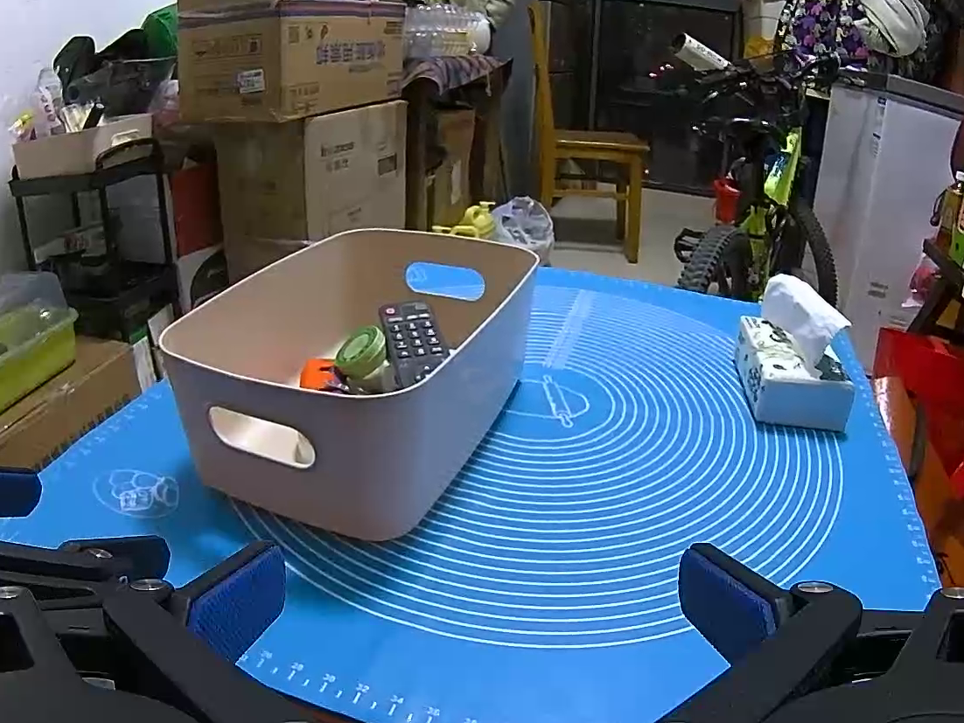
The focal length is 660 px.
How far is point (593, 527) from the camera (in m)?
0.438
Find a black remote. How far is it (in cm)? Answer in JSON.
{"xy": [409, 328], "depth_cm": 56.7}
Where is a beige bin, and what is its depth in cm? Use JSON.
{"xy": [366, 466], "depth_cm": 36.9}
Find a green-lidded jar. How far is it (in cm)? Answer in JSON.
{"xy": [361, 359], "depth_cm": 54.7}
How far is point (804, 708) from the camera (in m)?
0.058
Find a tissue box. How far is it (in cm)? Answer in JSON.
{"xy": [784, 391], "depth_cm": 53.7}
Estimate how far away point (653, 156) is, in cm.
333.4
